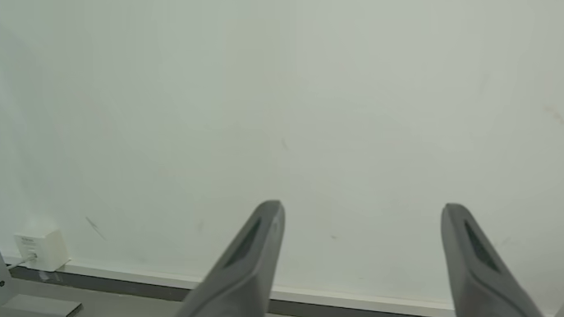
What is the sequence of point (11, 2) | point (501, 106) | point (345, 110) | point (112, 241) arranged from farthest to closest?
point (112, 241) → point (11, 2) → point (345, 110) → point (501, 106)

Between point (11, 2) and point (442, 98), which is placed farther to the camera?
point (11, 2)

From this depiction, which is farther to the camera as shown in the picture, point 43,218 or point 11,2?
point 43,218

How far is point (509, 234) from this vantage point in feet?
1.877

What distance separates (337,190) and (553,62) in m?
0.369

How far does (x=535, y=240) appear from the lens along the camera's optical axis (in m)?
0.561

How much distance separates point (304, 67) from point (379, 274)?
374 mm

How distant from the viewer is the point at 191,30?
2.098 feet

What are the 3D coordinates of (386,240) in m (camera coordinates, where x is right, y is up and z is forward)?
(0.172, -0.138, 0.653)

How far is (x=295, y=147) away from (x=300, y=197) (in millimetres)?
89

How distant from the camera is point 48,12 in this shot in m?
0.723

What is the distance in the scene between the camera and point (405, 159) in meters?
0.590

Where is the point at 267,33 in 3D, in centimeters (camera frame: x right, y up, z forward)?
(-2.0, 18.1, 59.7)

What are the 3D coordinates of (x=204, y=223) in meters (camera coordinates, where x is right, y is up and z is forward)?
(-0.136, -0.119, 0.774)

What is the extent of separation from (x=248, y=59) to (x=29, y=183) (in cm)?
55.5

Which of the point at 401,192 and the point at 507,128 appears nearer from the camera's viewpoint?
the point at 507,128

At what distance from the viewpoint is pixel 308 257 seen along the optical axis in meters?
0.721

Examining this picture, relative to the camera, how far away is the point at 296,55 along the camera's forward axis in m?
0.592

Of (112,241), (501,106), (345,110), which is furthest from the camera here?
(112,241)

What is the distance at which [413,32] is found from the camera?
0.520 m

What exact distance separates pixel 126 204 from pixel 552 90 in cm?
75.5

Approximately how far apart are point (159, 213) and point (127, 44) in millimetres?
305

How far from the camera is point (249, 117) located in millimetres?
659
